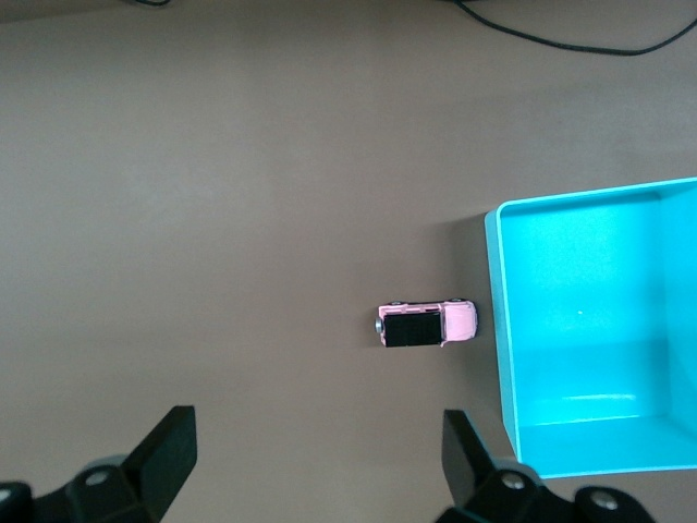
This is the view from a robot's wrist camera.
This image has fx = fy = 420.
Robot, is the pink jeep toy near (431, 321) under 20 cm from your finger tips? Yes or no?

No

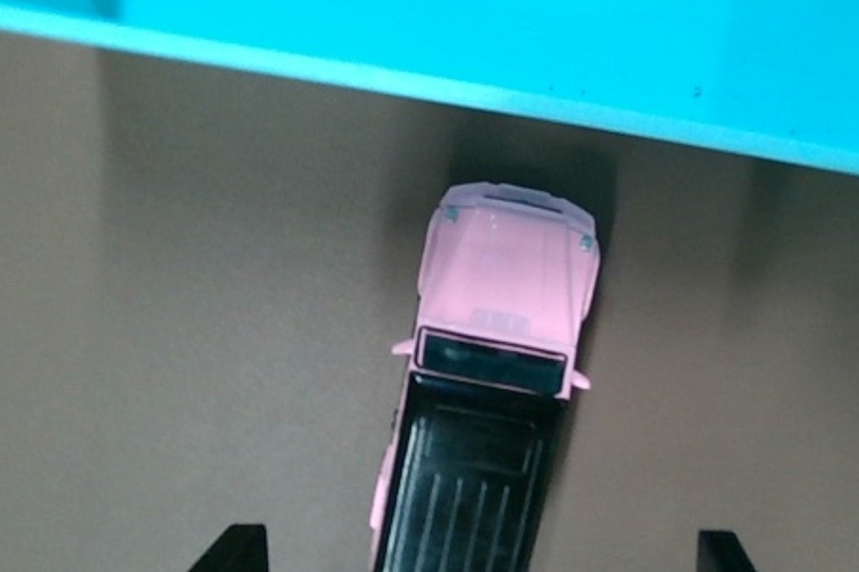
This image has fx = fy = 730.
Robot, is the pink jeep toy near (508, 270) under 10 cm from your finger tips? Yes or no?

Yes

